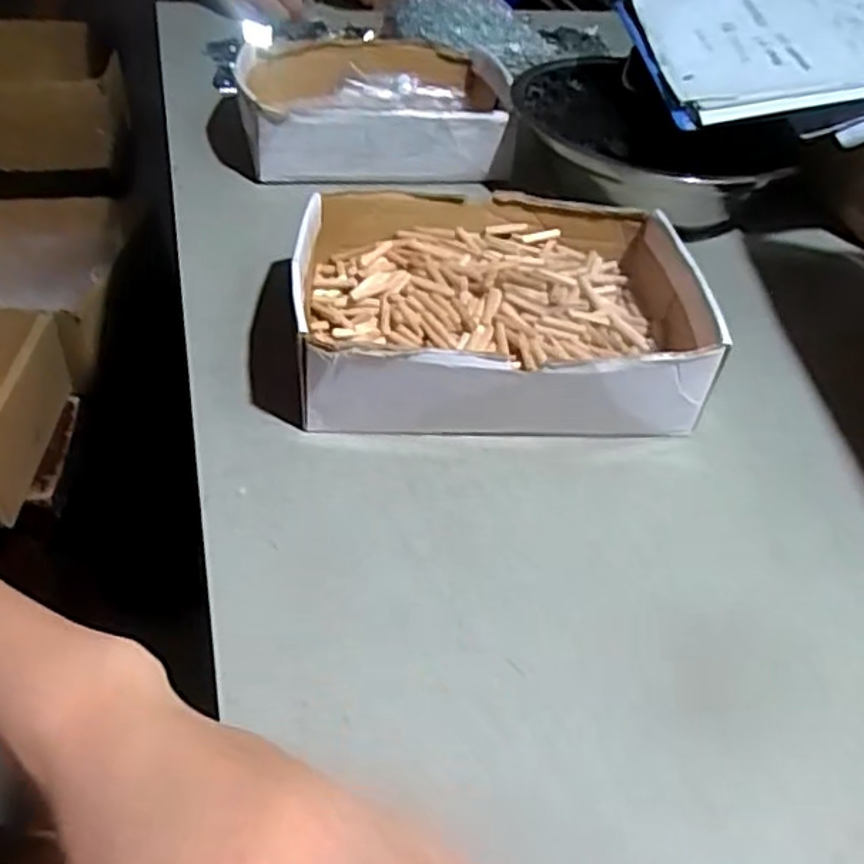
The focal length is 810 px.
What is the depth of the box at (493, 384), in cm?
52.3
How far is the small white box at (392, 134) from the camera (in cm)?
76.2
